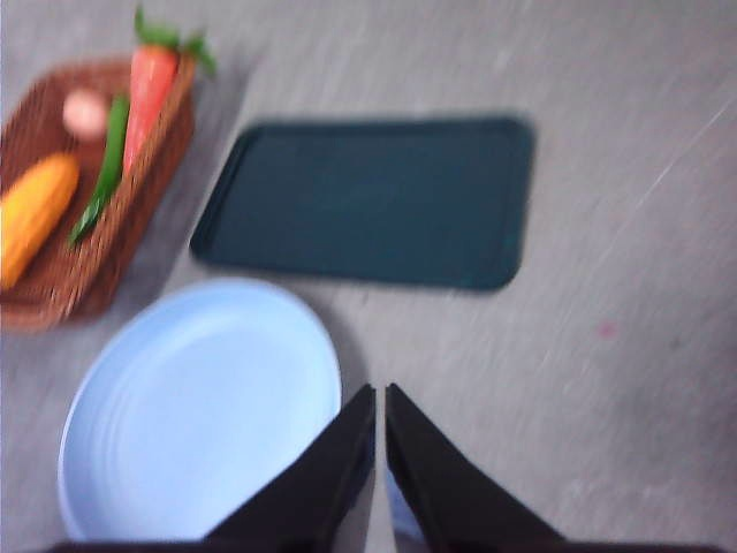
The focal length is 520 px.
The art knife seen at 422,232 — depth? I can't spot any art knife.
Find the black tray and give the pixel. 369,202
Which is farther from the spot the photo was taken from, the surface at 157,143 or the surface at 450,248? The surface at 157,143.
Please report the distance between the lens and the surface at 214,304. 399 millimetres.
